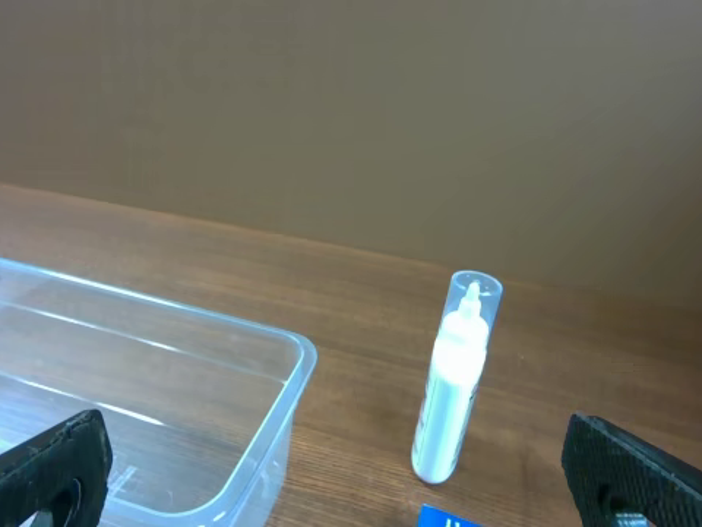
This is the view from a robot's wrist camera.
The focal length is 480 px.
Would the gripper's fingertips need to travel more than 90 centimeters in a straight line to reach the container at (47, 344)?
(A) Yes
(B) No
(B)
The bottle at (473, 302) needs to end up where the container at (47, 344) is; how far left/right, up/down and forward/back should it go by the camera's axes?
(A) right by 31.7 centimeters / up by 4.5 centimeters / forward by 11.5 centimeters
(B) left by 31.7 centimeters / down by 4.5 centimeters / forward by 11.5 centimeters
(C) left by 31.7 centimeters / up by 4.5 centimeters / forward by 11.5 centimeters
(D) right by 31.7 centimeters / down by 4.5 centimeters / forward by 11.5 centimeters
(B)
